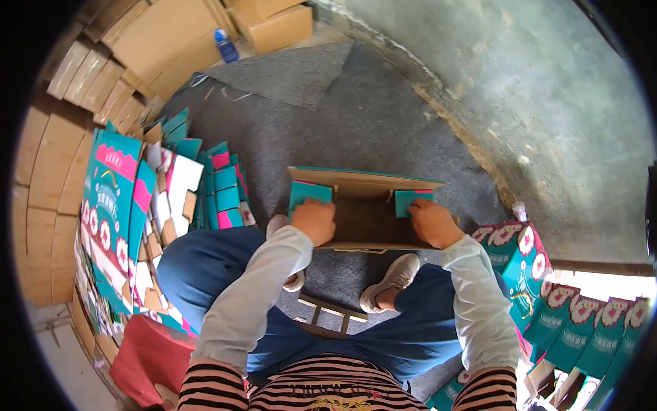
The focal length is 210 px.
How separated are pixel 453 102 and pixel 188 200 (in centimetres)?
93.6

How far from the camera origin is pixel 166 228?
0.407 m

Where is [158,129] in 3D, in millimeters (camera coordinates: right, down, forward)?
(-441, -201, 392)

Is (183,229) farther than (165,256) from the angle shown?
Yes

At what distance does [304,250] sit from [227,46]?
3.031 feet

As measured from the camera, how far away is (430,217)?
0.361 meters

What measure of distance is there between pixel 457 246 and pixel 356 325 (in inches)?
20.03

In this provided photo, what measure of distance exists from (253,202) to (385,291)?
0.522 meters

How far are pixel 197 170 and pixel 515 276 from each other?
0.862 metres

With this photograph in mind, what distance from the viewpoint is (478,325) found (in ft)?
0.752

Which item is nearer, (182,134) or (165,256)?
(165,256)

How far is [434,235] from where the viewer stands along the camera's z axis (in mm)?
342

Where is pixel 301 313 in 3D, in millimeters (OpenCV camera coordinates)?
(-95, 369, 660)

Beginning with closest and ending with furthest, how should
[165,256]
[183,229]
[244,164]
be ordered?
[165,256] → [183,229] → [244,164]

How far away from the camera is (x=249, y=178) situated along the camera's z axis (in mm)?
725

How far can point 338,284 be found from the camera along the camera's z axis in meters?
0.676

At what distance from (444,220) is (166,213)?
0.599 metres

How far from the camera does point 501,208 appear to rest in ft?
2.325

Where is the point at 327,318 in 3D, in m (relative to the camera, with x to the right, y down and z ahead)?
(-0.006, 0.387, 0.658)

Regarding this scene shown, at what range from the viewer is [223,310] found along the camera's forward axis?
0.240m

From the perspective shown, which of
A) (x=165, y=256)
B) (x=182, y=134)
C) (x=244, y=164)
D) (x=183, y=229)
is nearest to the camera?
(x=165, y=256)

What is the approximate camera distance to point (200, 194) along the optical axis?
53.4 centimetres
